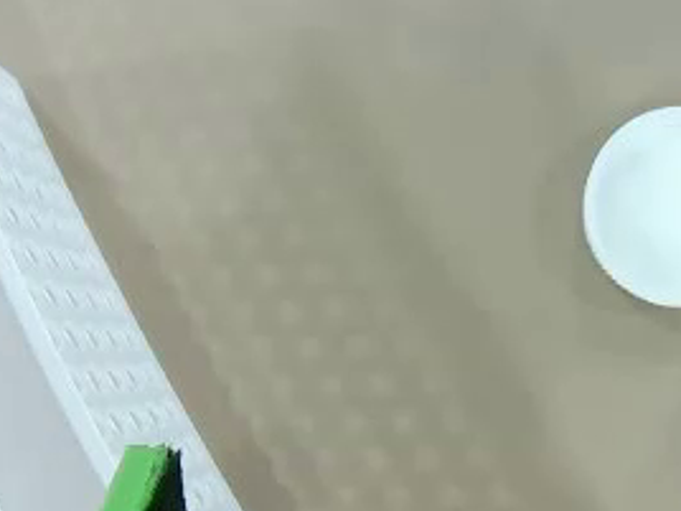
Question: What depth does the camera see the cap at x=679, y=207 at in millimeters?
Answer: Roughly 232 mm from the viewpoint.

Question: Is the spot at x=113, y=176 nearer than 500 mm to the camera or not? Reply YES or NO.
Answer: YES

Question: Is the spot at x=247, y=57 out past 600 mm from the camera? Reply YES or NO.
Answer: NO

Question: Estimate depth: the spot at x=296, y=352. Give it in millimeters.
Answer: 259 mm or so.

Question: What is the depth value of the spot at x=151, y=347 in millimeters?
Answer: Depth: 269 mm.

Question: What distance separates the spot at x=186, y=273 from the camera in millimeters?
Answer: It's roughly 268 mm from the lens.

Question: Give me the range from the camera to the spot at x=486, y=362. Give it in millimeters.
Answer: The depth is 248 mm.

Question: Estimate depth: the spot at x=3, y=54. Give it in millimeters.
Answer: Estimated at 286 mm.

